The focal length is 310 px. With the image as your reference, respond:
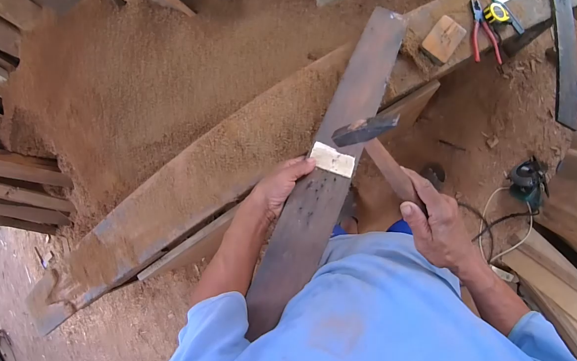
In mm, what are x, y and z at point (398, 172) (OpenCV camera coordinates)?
(136, -11, 364)

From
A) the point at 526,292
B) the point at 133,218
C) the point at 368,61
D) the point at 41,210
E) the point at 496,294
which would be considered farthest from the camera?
the point at 41,210

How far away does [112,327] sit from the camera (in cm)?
168.1

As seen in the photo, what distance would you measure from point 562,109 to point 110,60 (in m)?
1.37

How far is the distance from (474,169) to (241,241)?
1186mm

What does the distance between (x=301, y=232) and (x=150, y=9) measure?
2.933 feet

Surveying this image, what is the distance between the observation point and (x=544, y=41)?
3.491 feet

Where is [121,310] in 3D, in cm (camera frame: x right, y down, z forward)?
(-110.1, 82.2, 164.5)

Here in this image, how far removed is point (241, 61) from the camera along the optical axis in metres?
1.00

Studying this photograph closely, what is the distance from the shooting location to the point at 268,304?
446 millimetres

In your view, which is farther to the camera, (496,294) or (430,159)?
(430,159)

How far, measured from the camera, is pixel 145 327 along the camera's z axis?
161.0 cm

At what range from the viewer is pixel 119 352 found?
5.501ft

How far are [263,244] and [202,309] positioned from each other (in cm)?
15.5

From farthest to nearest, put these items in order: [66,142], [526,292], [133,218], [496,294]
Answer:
[526,292] > [66,142] > [133,218] > [496,294]

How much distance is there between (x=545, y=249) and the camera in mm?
966

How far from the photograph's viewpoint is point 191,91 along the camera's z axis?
94.7cm

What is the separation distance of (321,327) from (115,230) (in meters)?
0.74

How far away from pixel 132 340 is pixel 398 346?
204.6 cm

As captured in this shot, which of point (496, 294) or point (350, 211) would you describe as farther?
point (350, 211)

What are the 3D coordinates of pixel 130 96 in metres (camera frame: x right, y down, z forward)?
(-0.523, -0.283, 0.887)

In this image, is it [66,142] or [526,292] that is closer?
[66,142]

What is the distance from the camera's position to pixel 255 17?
3.347ft
